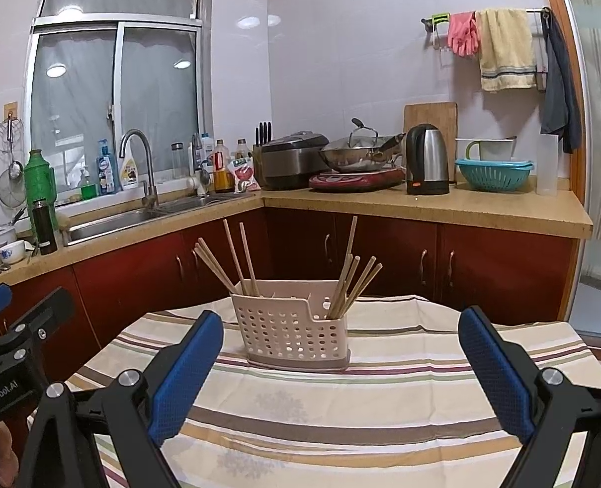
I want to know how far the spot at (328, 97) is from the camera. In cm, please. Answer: 152.1cm.
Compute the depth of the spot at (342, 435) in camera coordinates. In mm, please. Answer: 351mm.
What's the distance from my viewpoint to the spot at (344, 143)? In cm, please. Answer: 110.5cm.
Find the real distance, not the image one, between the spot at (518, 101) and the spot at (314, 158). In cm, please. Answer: 91.3cm.
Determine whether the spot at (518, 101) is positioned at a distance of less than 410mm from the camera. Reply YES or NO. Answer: NO.
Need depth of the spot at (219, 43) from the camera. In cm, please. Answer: 149.7cm.
